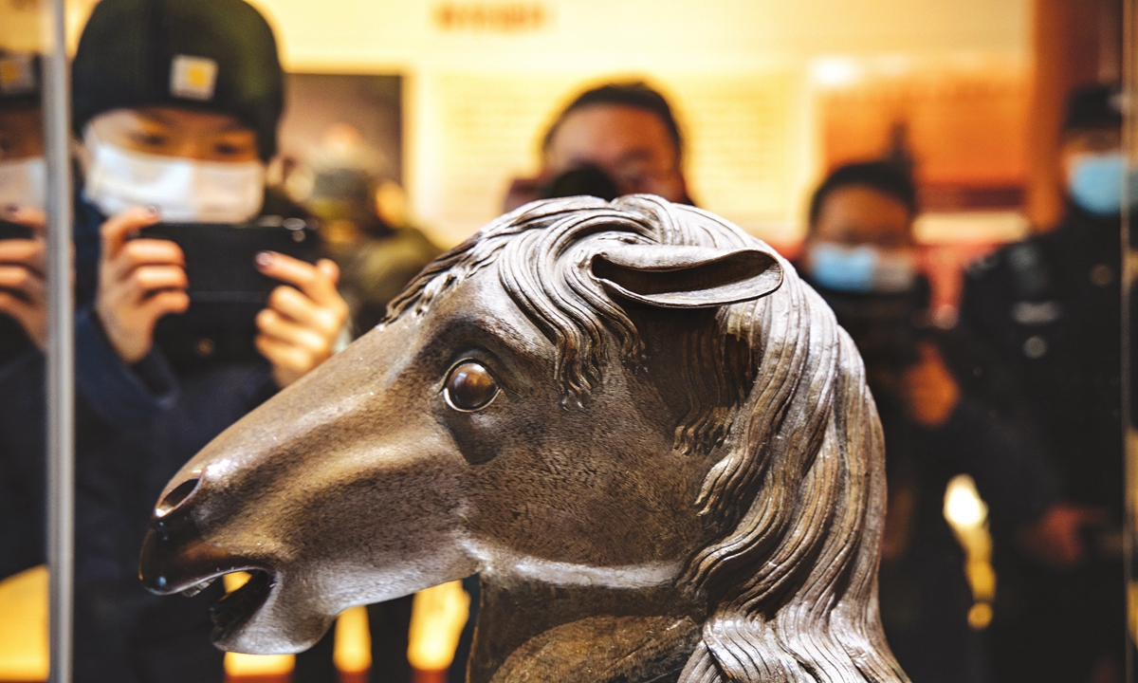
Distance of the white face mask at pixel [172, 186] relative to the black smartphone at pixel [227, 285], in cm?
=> 9.2
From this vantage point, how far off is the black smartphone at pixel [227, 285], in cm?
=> 110.2
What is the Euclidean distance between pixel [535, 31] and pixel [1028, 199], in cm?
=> 47.7
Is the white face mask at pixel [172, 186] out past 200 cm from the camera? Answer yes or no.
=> no
